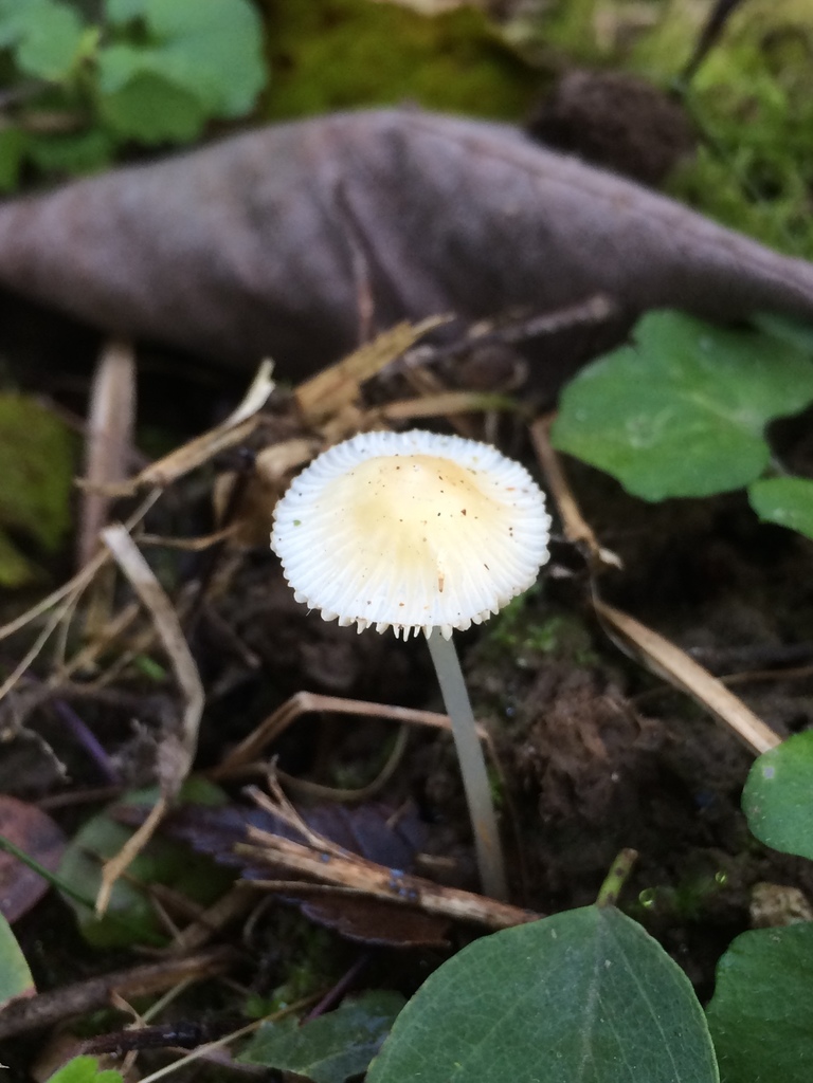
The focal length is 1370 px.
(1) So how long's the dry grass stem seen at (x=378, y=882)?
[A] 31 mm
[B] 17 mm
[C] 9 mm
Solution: [A]
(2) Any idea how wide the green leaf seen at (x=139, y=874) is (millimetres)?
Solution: 20 mm
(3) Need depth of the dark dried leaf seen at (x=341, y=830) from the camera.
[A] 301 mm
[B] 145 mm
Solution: [B]
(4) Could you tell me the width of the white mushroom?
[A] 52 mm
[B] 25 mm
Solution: [B]
